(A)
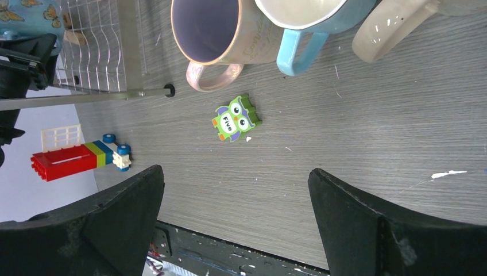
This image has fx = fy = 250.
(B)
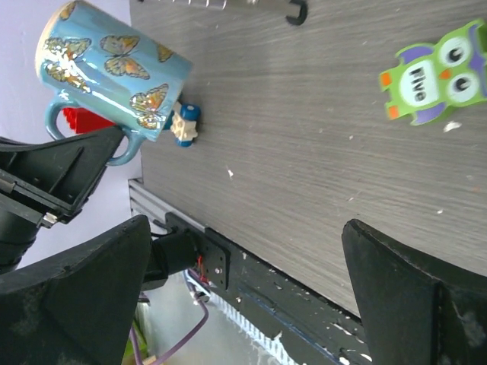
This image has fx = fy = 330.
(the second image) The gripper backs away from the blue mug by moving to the right.
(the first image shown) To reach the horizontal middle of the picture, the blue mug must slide left.
